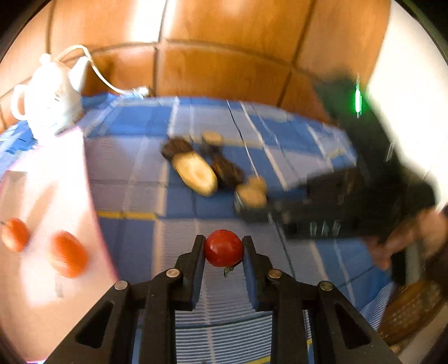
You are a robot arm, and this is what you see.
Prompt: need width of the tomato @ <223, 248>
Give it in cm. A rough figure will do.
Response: I'd say 3 cm.

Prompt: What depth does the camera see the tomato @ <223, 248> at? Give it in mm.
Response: That's 103 mm.

